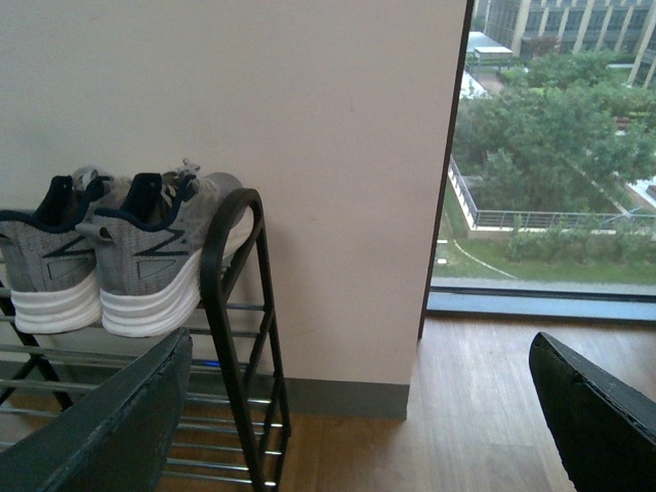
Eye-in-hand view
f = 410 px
### How much approach distance remains between the fingertips and the shoes at [144, 261]? Roughly is fine.
22 cm.

### Which way must you shift to be aligned with the shoes at [144, 261]: left or right?
Left.

